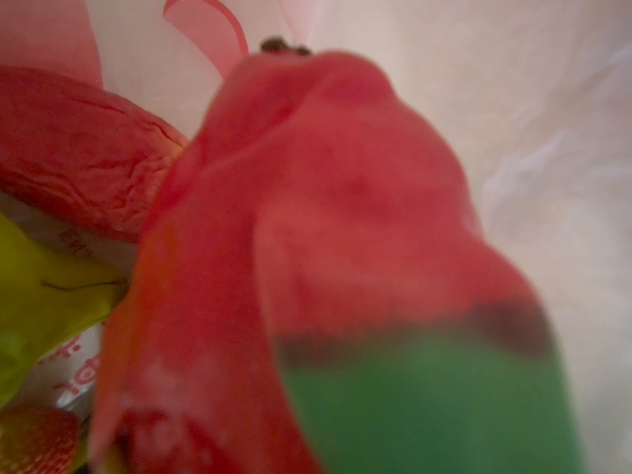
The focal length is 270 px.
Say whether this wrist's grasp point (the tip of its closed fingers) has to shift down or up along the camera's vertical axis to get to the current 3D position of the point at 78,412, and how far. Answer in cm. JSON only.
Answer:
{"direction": "down", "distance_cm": 3.1}

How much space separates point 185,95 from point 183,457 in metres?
0.16

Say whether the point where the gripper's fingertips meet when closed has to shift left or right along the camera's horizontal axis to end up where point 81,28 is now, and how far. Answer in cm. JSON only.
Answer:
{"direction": "left", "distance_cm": 9.7}

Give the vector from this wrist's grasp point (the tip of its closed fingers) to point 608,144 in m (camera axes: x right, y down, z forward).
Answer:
(0.398, -0.168, 0.264)

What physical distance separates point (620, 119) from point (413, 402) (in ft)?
1.64

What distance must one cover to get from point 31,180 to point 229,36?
0.13m

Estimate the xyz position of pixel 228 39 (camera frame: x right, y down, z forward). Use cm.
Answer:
(-5.5, -11.6, 16.5)

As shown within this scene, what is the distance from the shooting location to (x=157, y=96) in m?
0.14

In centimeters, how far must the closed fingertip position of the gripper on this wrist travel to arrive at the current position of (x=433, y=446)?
4.3

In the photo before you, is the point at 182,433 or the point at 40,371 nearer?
the point at 182,433

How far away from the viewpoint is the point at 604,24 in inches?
12.68

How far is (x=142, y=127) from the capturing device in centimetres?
12.4

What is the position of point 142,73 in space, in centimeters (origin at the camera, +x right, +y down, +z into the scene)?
(-8.5, -7.5, 12.9)

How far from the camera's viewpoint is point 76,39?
110 millimetres

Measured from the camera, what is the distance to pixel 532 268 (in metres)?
0.46

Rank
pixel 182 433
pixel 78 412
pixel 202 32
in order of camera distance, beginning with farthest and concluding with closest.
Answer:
pixel 202 32 → pixel 78 412 → pixel 182 433

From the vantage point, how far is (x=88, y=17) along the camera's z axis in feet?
0.36

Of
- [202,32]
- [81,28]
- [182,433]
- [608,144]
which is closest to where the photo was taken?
[182,433]

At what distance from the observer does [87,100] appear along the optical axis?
0.11m

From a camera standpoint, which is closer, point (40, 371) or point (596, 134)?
point (40, 371)

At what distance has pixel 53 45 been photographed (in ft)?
0.34

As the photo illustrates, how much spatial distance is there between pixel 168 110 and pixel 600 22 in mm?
497

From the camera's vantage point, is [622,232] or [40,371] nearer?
[40,371]

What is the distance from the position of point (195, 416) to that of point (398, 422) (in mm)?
47

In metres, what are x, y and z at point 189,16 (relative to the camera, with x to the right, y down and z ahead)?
(-0.069, -0.112, 0.144)

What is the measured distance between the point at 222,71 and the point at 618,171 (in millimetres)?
514

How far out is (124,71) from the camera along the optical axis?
0.12 meters
